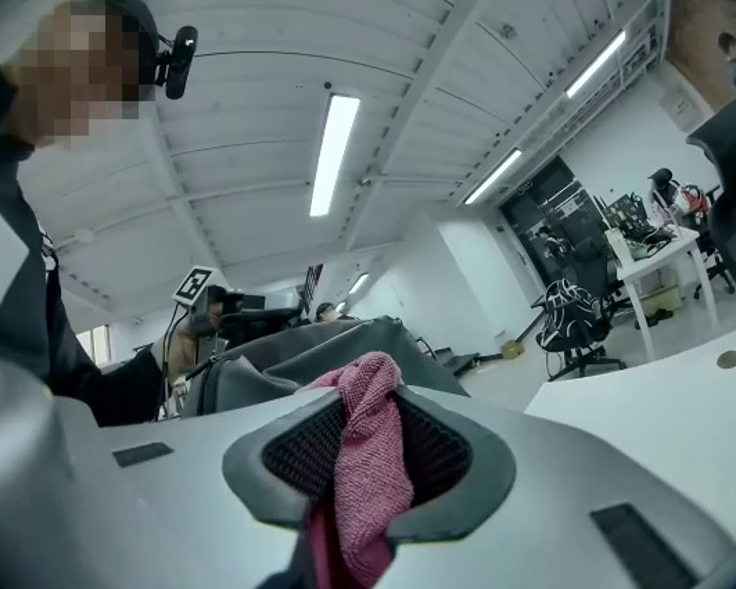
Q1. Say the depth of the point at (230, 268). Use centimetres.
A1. 286.2 centimetres

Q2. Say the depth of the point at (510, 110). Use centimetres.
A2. 186.7 centimetres

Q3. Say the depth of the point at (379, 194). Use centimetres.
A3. 282.6 centimetres

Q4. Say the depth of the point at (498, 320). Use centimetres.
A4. 307.8 centimetres

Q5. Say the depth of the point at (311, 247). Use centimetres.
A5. 343.5 centimetres

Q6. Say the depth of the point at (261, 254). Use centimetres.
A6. 299.0 centimetres

